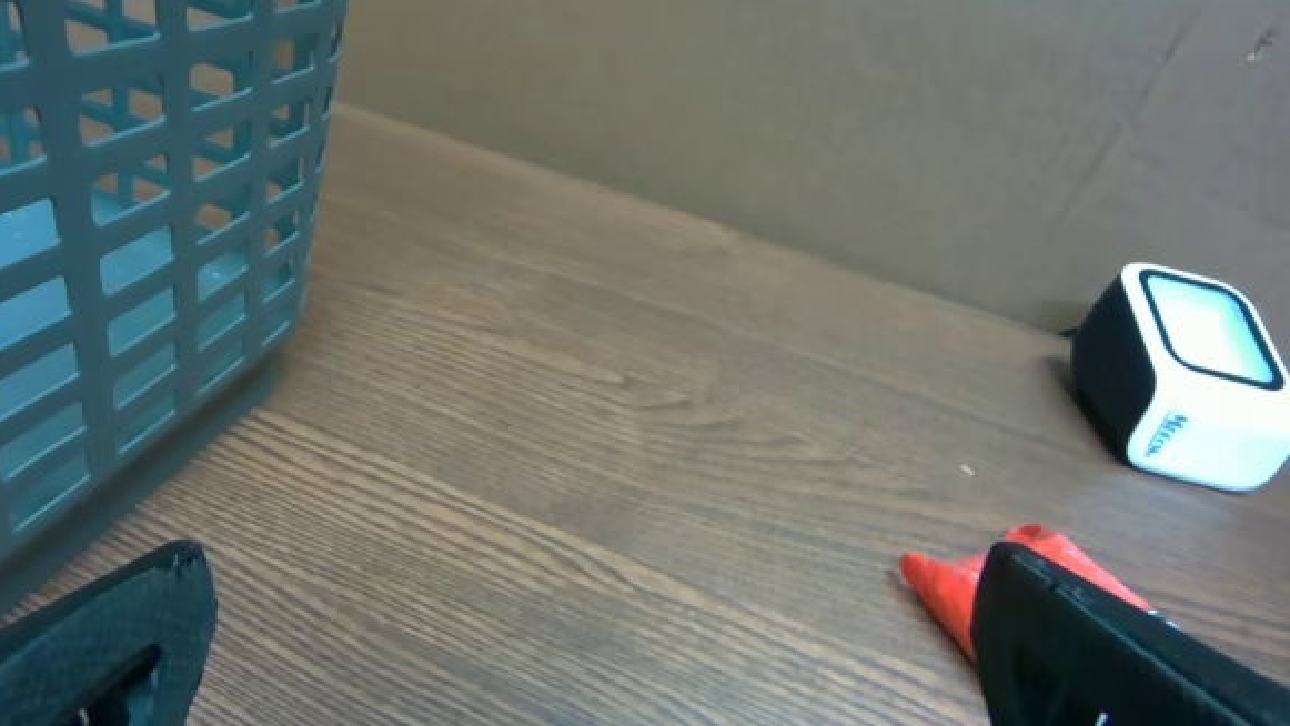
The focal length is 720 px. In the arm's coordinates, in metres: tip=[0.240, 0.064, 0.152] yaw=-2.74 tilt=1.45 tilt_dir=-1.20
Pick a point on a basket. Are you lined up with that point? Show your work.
Basket: at (103, 61)
Spot straight below the gripper: below the image
Offset right in the image ≈ -0.120 m
Offset up in the image ≈ 0.118 m
Image right, in the arm's axes = (cos(yaw), sin(yaw)) = (cos(-2.74), sin(-2.74)) = (-0.920, -0.391)
Image up, in the arm's axes = (-sin(yaw), cos(yaw)) = (0.391, -0.920)
Move = offset right × image right + offset up × image up = -0.120 × (-0.920, -0.391) + 0.118 × (0.391, -0.920) = (0.157, -0.062) m
Goal = tip + move = (0.240, 0.064) + (0.157, -0.062) = (0.397, 0.002) m
Length of the move = √(0.157² + (-0.062)²) = 0.169 m
Lined up (within 0.02 m)? 0.169 ≥ 0.02, so no
